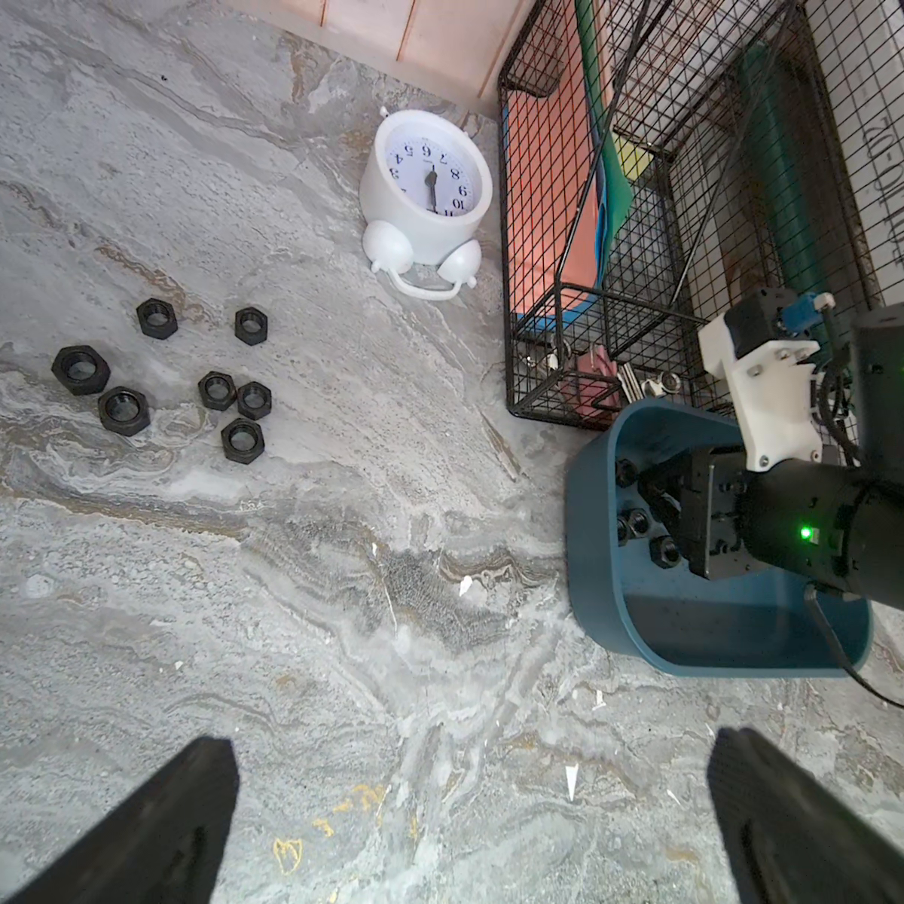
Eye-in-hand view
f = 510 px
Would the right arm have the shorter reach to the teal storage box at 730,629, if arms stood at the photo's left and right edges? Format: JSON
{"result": "yes"}
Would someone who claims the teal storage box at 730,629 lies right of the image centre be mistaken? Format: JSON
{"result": "no"}
